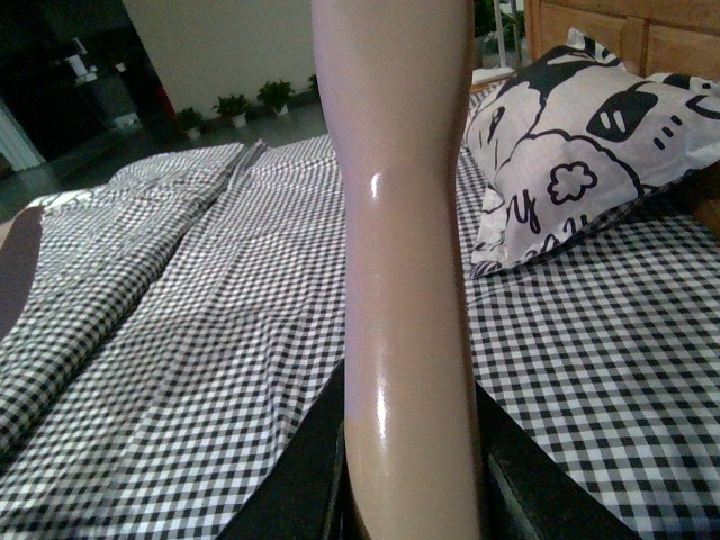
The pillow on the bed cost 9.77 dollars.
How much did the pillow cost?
9.77 dollars
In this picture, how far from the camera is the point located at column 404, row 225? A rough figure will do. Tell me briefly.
Looks like 0.09 m.
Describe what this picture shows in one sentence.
A long, smooth, beige object held by a dark gripper is in front of a bed with black and white bedding and a cartoon-print pillow, with potted plants in the background.
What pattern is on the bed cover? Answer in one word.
Checkered
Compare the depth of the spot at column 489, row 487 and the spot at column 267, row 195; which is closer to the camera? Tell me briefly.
The spot at column 489, row 487 is closest.
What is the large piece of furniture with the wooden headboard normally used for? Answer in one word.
Sleeping
